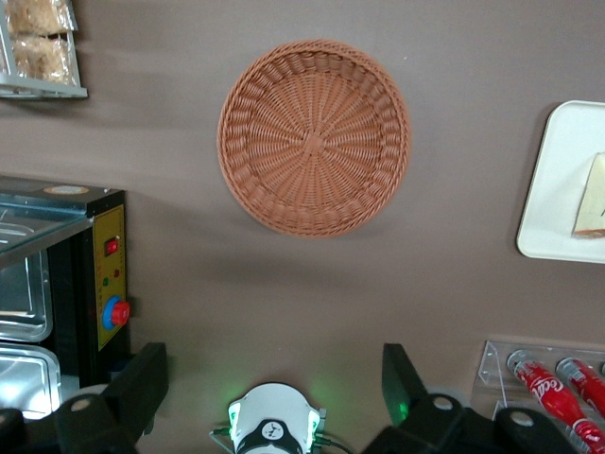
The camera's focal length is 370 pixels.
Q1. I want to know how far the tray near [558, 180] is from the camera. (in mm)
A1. approx. 616 millimetres

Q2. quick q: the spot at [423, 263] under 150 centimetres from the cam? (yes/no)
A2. yes

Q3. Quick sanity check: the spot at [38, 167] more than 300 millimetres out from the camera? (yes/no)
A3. yes

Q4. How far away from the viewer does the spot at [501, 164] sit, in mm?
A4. approx. 612 millimetres

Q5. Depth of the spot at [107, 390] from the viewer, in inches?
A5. approx. 4.5 inches

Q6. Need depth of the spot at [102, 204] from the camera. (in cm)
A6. approx. 56.6 centimetres

